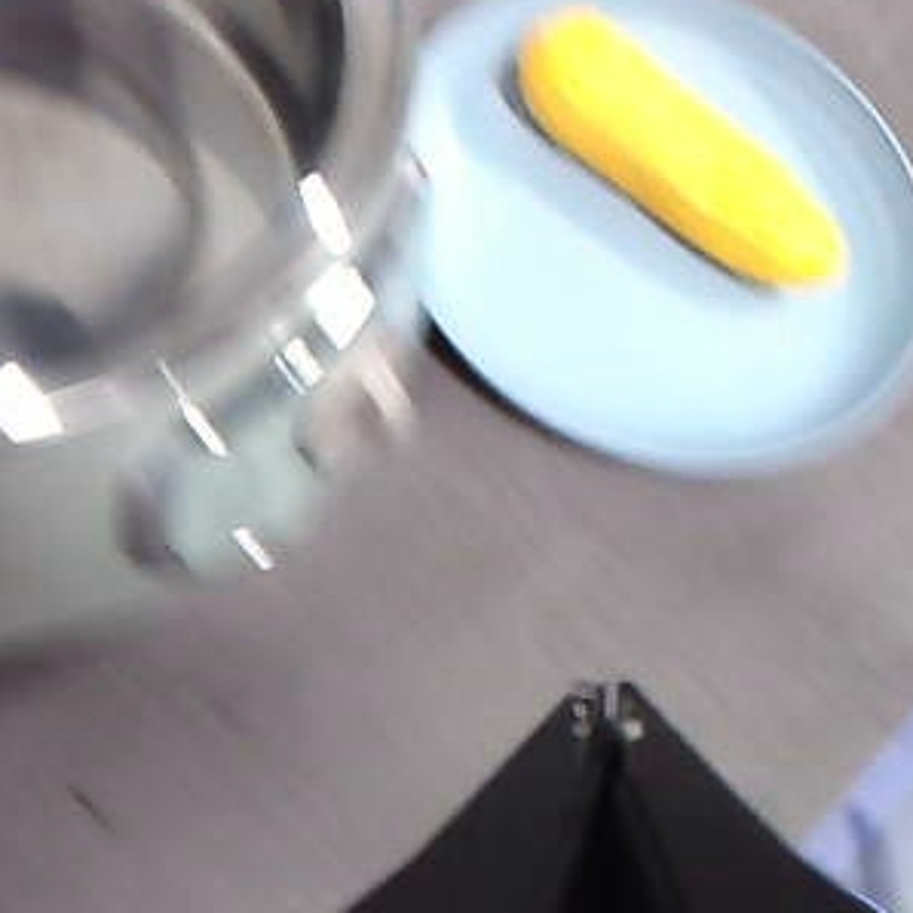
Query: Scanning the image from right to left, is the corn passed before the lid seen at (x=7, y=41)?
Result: Yes
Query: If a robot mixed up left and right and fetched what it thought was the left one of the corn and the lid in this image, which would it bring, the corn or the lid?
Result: The corn
